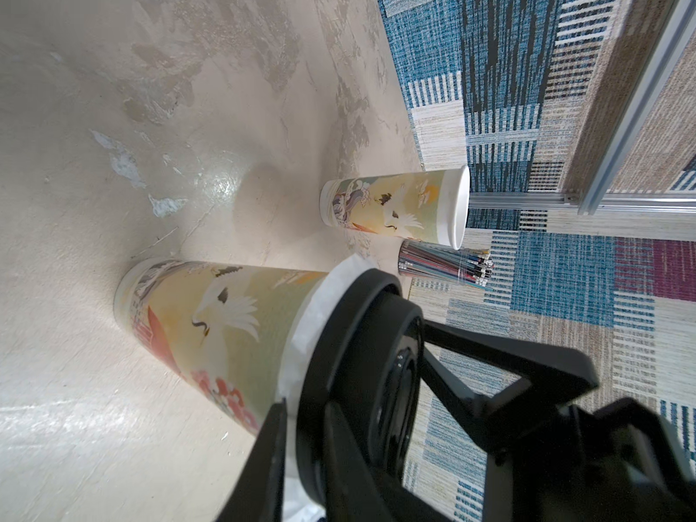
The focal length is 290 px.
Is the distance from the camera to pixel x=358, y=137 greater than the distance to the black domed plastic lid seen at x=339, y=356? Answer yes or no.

Yes.

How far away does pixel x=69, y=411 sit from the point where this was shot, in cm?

15.9 centimetres from the camera.

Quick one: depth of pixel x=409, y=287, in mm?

Maybe 846 millimetres.

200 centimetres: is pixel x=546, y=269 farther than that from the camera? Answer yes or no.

No.

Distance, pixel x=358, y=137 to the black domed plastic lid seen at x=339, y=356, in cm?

It's about 40.9 centimetres.

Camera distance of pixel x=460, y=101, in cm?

Around 66.6 centimetres.

